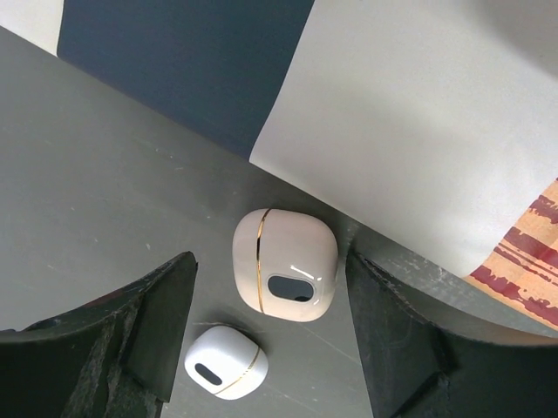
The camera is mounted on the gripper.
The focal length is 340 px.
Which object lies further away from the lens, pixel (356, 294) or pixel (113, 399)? pixel (356, 294)
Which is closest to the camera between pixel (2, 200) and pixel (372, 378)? pixel (372, 378)
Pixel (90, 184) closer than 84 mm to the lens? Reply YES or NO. NO
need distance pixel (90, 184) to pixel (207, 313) 99 mm
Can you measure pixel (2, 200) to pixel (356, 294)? 230 mm
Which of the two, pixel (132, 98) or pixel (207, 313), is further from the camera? pixel (207, 313)
